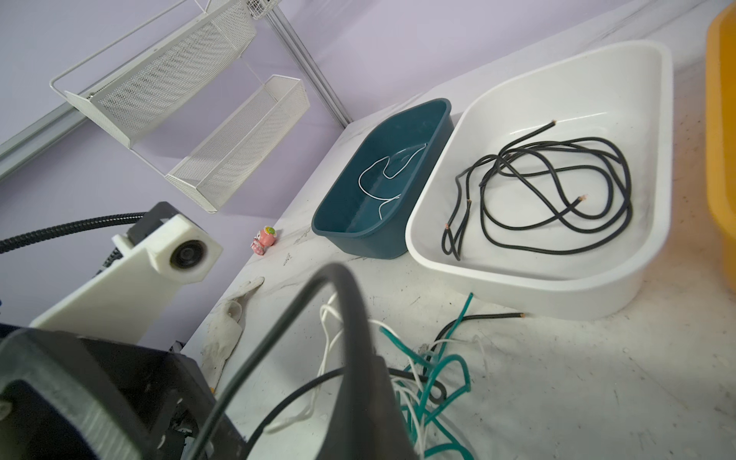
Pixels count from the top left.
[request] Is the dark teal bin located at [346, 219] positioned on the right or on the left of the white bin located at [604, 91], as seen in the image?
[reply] Left.
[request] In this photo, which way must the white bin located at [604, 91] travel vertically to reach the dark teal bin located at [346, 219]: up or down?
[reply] Down.
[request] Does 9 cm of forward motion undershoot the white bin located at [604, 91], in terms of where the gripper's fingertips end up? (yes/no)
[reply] Yes.
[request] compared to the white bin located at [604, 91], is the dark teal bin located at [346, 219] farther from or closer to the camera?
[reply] Farther.
